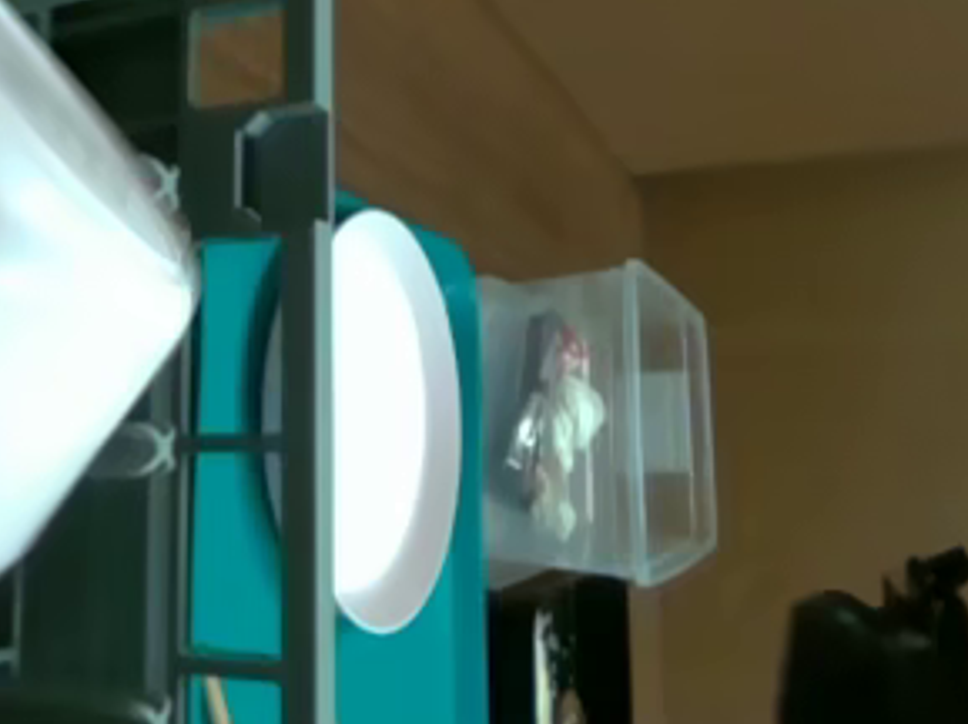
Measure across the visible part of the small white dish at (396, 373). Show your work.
Real size ~ 18.5 cm
Edges: (396, 219), (396, 628)
Size in pixels = 628 - 219 = 409 px
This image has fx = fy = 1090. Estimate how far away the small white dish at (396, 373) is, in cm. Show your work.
Distance = focal length * real size / size in pixels = 1090 * 18.5 / 409 = 49.3 cm
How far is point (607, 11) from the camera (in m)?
0.778
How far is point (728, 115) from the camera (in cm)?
100.2
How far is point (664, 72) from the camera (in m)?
0.894
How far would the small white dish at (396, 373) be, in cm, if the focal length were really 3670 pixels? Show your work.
Distance = focal length * real size / size in pixels = 3670 * 18.5 / 409 = 166.0 cm
